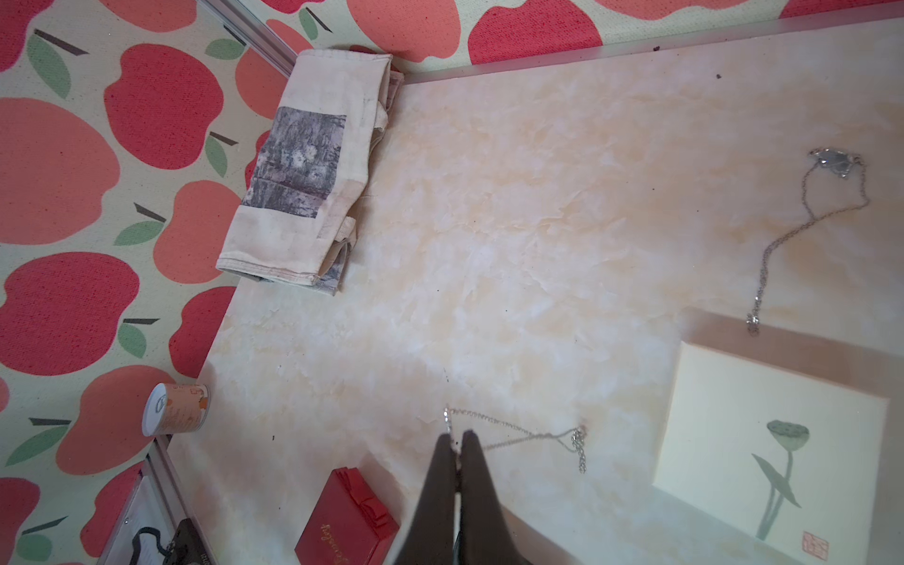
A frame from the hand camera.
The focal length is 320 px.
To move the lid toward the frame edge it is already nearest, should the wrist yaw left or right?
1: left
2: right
2
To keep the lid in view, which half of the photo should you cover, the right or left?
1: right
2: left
1
